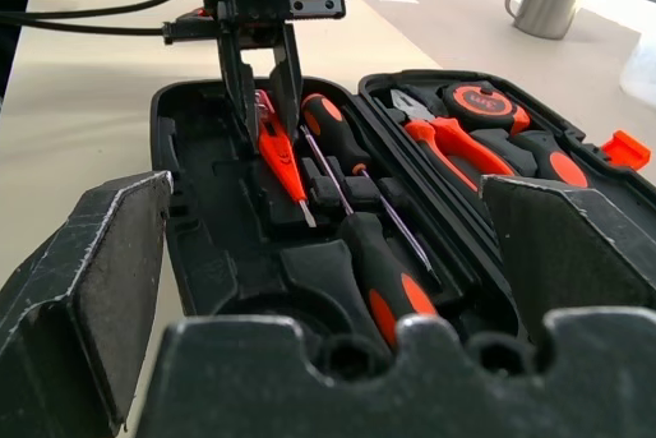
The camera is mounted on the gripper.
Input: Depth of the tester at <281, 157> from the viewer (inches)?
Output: 11.5 in
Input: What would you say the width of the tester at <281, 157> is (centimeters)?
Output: 2.0 cm
